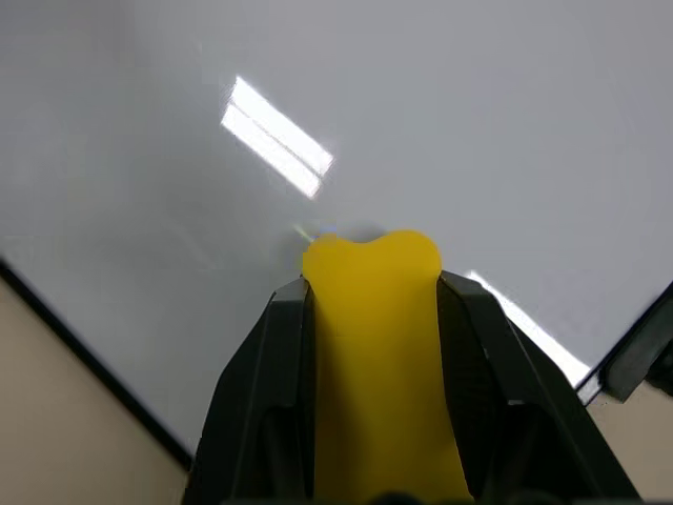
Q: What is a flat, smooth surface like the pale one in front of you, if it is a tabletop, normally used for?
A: A tabletop is normally used for placing things on and working at.
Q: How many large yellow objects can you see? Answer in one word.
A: One
Q: how about point [354, 459], is it farther than 0.05 m from the camera
A: Yes
Q: Report the depth value at point [442, 364]. In m, please.
A: Close to 0.087 m.
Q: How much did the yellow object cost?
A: I can't tell what the yellow object cost from a photo.
Q: camera to point [352, 254] distance pls
In m, please.
A: Approximately 0.096 m.
Q: distance from camera to the spot at [376, 348] in m?
A: 0.089 m from the camera.
